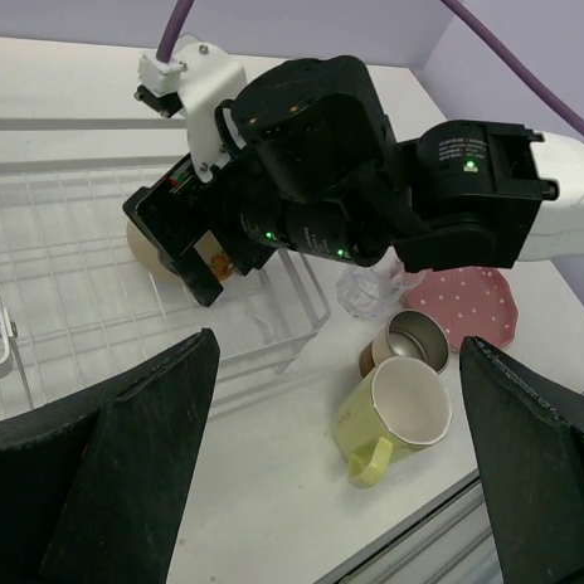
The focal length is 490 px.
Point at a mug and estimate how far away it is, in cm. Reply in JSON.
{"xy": [397, 414], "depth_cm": 47.4}
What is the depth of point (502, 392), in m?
0.105
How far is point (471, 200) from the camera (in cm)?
26.0
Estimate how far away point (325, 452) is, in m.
0.495
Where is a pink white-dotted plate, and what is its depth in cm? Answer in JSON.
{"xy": [468, 300], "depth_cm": 69.7}
